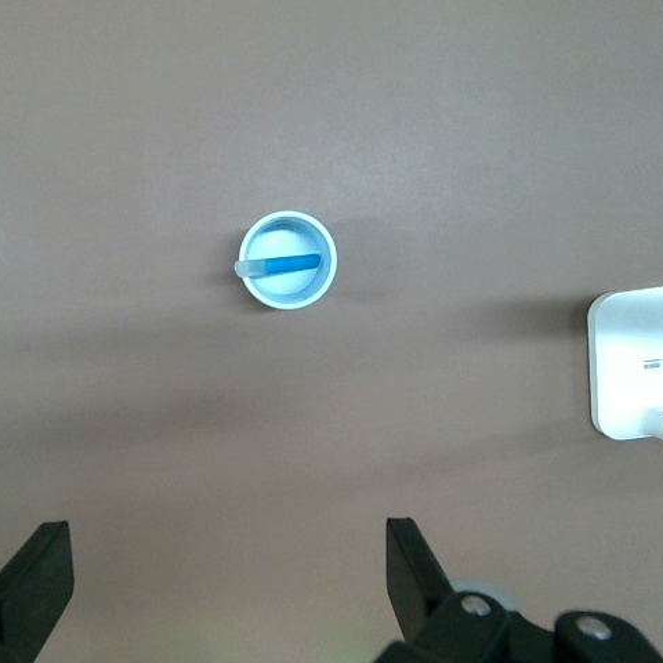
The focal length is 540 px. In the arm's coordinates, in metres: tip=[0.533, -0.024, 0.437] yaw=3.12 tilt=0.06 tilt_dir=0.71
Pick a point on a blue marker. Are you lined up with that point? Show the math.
Blue marker: at (292, 264)
Going straight down, the gripper lands at: (267, 326)
Error right in the image ≈ 0.027 m
Error up in the image ≈ 0.070 m
Image right, in the arm's axes = (cos(yaw), sin(yaw)) = (cos(3.12), sin(3.12)) = (-1.000, 0.022)
Image up, in the arm's axes = (-sin(yaw), cos(yaw)) = (-0.022, -1.000)
Move = error right · image right + error up · image up = 0.027 · (-1.000, 0.022) + 0.070 · (-0.022, -1.000) = (-0.029, -0.069) m
Target = tip + move = (0.533, -0.024) + (-0.029, -0.069) = (0.504, -0.093) m
Length of the move = √((-0.029)² + (-0.069)²) = 0.075 m
Lined up (within 0.02 m)? 0.075 ≥ 0.02, so no
